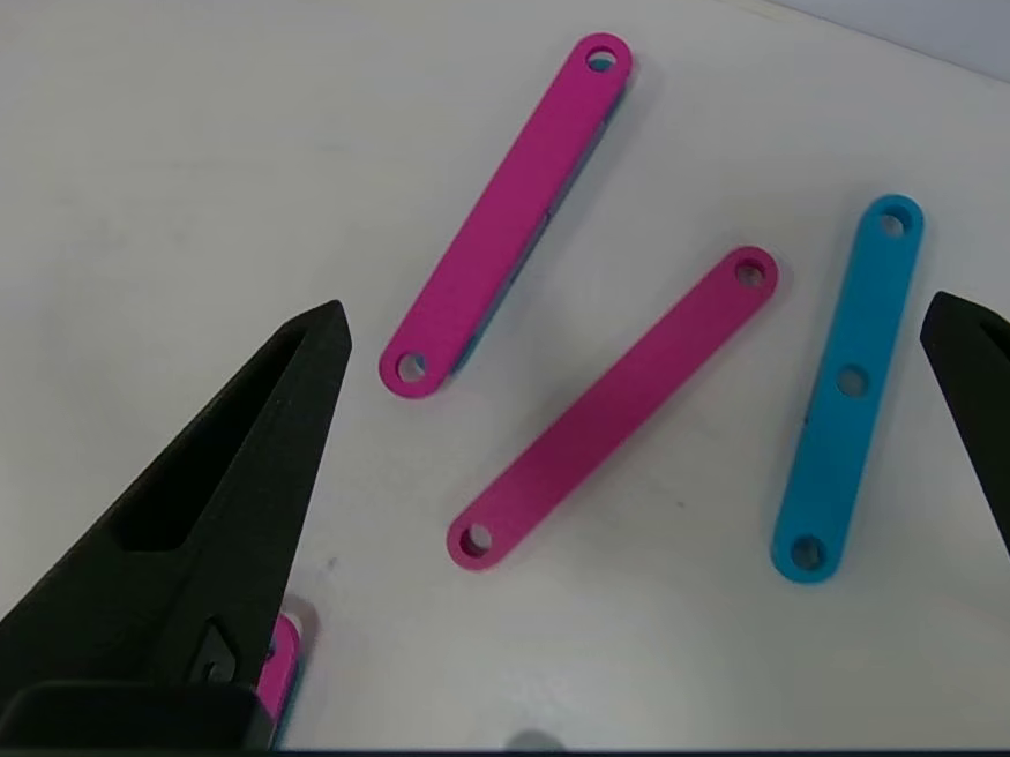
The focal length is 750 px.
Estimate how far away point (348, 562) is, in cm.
22.4
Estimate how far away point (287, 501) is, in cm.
10.1
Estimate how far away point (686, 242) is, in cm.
23.7
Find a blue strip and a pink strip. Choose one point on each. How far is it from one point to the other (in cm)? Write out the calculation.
Blue strip: pixel (827, 473), depth ~ 21.1 cm
Pink strip: pixel (728, 294), depth ~ 22.5 cm
Difference across the image ~ 5.7 cm
Depth difference = 22.5 - 21.1 = 1.4 cm
Total distance = sqrt(difference across the image**2 + depth difference**2) = sqrt(5.7**2 + 1.4**2) = 5.9 cm
